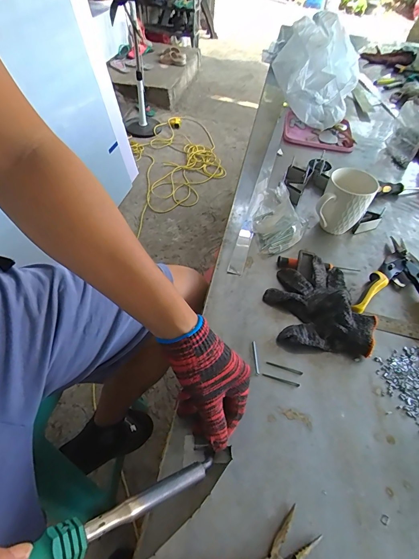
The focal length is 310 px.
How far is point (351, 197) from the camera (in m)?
0.556
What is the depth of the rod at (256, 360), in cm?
44.3
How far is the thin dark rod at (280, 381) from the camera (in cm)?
42.6
